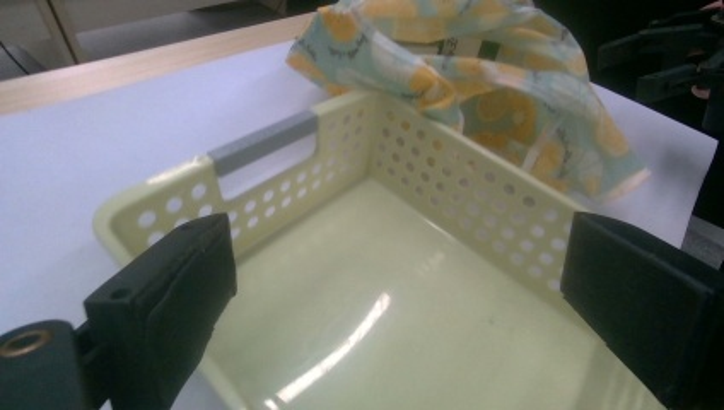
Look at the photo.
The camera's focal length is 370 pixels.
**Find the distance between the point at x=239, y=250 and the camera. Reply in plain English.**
10.2 in.

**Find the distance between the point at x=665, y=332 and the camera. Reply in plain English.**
2.7 in.

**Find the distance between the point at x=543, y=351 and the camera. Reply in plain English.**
9.7 in.

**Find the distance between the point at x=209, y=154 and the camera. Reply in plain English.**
8.2 in.

